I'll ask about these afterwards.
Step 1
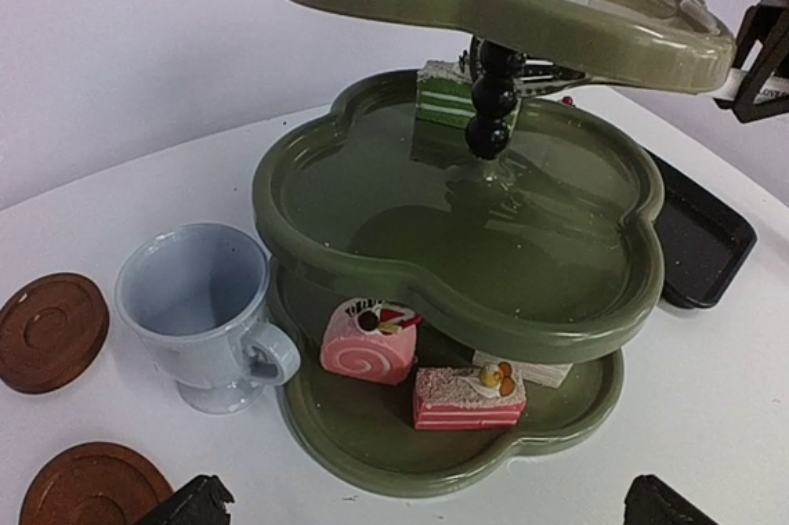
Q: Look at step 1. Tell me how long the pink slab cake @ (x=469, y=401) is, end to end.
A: 0.068 m.
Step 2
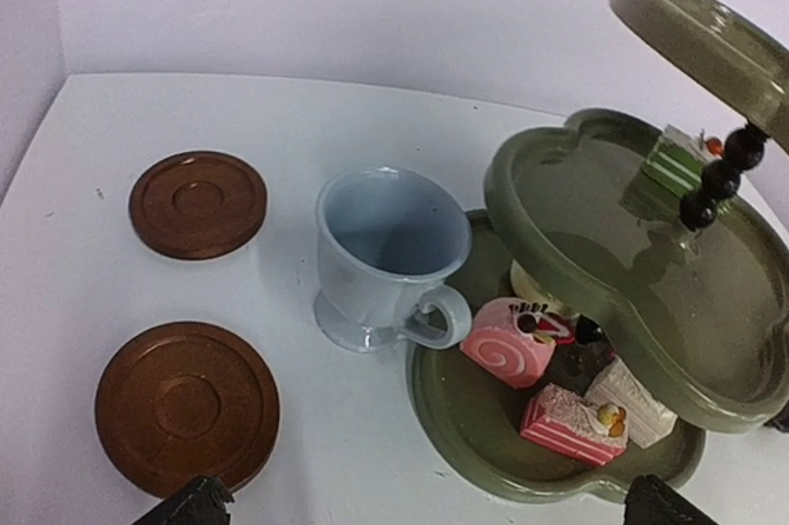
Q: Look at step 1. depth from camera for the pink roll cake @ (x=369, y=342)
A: 0.275 m.
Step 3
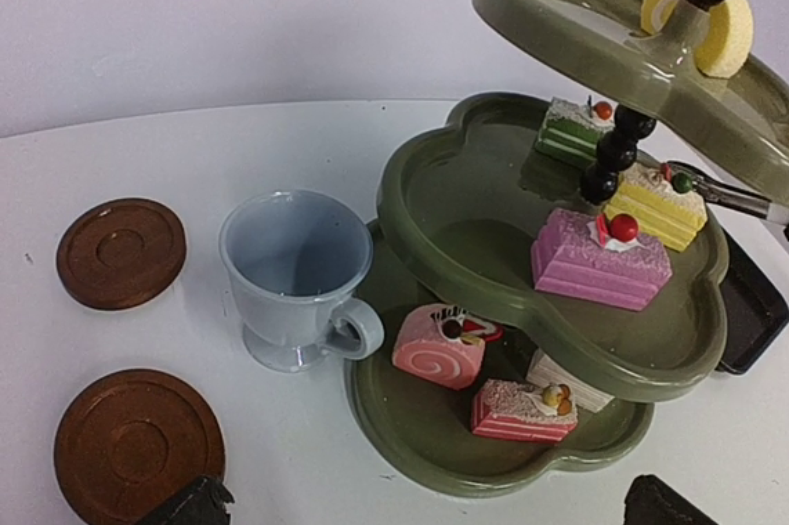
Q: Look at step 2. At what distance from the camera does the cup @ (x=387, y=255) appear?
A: 0.312 m.
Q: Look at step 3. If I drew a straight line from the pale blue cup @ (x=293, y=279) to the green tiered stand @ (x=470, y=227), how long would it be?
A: 0.135 m.
